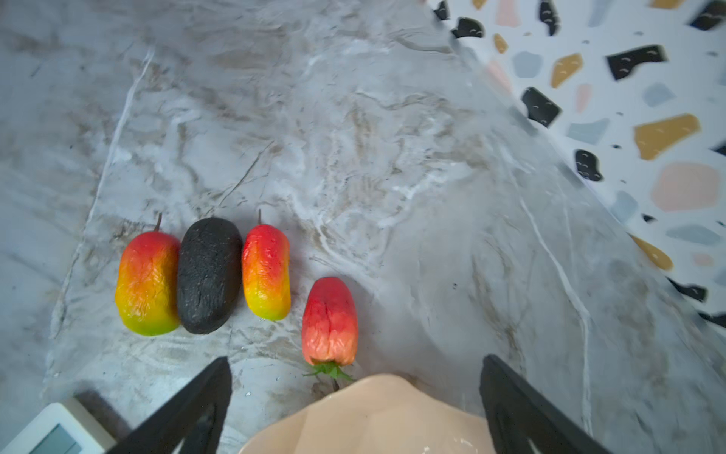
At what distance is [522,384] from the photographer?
0.08 meters

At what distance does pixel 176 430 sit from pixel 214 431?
0.02 meters

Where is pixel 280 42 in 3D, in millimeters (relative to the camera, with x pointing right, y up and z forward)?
(-100, 217, 326)

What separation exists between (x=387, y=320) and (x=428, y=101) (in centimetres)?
26.2

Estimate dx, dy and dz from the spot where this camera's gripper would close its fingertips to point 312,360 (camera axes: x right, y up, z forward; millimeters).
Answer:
(-35, -51, 108)

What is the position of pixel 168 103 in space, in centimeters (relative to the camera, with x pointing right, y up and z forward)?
(-21.1, 12.5, 28.4)

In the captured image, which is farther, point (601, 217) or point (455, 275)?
point (601, 217)

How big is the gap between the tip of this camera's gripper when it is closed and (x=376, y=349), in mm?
171

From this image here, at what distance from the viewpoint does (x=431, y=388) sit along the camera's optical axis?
24.9 cm

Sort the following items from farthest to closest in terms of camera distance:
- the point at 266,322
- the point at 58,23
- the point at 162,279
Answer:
the point at 58,23, the point at 266,322, the point at 162,279

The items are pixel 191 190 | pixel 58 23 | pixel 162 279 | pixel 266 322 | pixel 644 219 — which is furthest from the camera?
pixel 644 219

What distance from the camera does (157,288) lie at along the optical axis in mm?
203

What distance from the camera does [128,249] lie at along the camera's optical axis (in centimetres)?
20.7

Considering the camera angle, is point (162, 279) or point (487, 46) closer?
point (162, 279)

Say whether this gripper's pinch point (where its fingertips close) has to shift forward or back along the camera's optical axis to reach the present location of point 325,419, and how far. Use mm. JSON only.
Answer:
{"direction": "forward", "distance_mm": 97}

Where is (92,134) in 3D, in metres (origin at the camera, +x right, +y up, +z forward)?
(-0.275, 0.087, 0.263)

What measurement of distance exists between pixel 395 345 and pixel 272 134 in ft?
0.83

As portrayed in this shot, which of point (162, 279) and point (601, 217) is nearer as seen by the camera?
point (162, 279)

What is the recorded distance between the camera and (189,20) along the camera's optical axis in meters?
0.32

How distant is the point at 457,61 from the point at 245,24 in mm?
289

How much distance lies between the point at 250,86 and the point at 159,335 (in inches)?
10.32

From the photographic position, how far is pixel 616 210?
0.35 m

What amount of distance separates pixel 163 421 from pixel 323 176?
244 millimetres

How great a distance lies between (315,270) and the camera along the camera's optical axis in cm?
26.2

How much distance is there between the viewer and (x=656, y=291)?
0.31 metres

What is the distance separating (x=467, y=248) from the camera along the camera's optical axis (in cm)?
29.2

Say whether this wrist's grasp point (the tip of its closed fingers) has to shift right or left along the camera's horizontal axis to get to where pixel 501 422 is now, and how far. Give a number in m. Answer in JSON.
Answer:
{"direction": "right", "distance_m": 0.048}
